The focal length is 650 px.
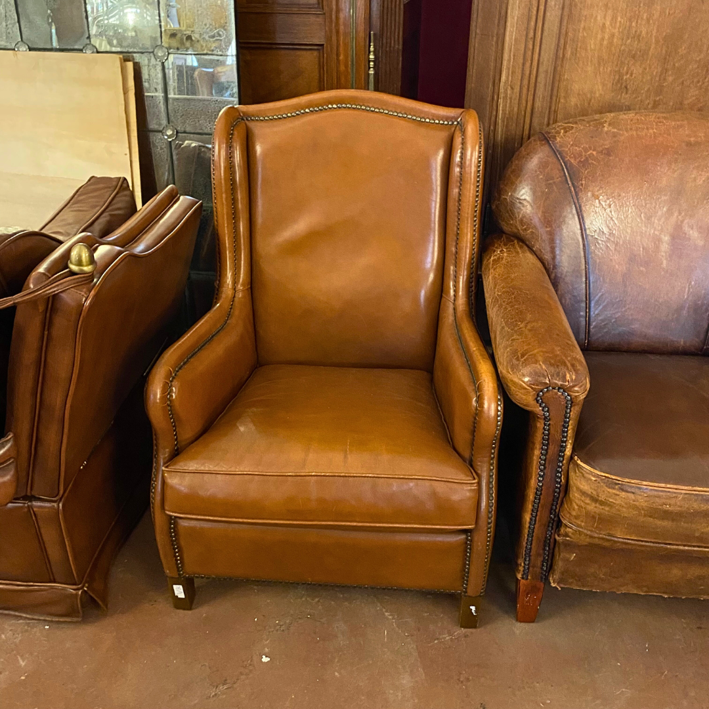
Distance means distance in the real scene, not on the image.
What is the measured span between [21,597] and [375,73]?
2.12m

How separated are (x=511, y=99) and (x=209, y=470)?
1320mm

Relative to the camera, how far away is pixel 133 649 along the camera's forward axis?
136 cm

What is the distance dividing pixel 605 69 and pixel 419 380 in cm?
102

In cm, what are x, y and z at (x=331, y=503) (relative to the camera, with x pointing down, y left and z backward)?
(28, 4, -124)

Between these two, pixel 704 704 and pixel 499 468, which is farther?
pixel 499 468

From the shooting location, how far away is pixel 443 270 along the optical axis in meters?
1.64

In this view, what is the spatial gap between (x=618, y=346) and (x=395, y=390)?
0.63 meters

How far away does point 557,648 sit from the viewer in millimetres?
1379

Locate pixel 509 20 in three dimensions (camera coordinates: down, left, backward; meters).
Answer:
(-0.90, -0.42, -1.75)

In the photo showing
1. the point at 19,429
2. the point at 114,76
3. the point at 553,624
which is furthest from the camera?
the point at 114,76

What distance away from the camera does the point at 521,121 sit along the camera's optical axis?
1.85 meters

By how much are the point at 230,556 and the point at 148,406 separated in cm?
36

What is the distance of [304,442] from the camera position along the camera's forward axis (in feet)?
4.24

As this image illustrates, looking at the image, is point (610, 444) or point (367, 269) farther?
point (367, 269)

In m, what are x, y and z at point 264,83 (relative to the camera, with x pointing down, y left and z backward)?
(-0.93, 0.31, -2.22)

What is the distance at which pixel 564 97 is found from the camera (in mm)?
1825

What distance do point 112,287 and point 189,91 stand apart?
89cm

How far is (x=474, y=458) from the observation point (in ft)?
4.10

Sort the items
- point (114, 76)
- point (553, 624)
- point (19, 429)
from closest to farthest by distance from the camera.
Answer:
point (19, 429) → point (553, 624) → point (114, 76)

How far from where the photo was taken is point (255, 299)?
168cm

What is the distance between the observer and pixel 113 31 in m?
1.81

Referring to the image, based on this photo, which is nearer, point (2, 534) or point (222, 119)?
point (2, 534)
